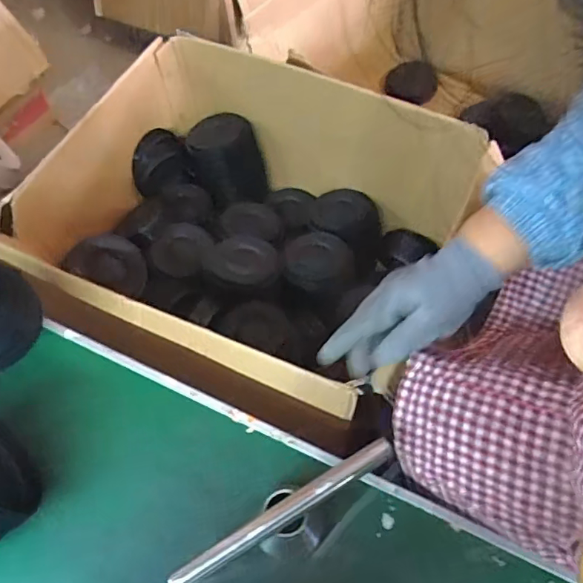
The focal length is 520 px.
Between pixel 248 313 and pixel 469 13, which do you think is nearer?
pixel 248 313

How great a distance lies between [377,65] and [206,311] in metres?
0.86

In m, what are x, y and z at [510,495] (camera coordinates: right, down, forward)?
(0.178, 0.165, 0.420)

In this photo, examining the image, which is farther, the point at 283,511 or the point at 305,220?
the point at 305,220

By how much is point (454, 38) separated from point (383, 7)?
0.26 metres

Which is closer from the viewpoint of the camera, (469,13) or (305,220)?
(305,220)

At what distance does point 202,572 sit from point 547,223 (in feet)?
1.27

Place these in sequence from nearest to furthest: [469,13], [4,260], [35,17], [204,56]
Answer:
[4,260]
[204,56]
[469,13]
[35,17]

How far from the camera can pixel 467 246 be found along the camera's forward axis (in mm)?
460

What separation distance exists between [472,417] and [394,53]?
113.9 cm

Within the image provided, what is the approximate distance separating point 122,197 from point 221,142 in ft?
0.73

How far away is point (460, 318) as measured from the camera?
0.45 meters

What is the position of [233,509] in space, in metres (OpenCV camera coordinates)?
(-0.054, 0.203, 0.476)

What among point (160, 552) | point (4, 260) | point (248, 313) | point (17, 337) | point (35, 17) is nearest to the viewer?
point (160, 552)

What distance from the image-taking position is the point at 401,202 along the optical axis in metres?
1.00

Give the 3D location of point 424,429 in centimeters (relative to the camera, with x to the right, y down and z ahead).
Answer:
(11.9, 12.4, 46.4)

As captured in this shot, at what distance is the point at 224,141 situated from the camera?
103.3 cm

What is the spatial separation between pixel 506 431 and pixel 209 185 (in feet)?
2.57

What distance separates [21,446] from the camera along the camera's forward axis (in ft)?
1.59

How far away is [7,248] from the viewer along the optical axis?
705mm

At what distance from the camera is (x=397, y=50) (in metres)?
1.32

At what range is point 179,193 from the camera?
3.427 feet

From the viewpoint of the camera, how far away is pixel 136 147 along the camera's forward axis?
995 millimetres
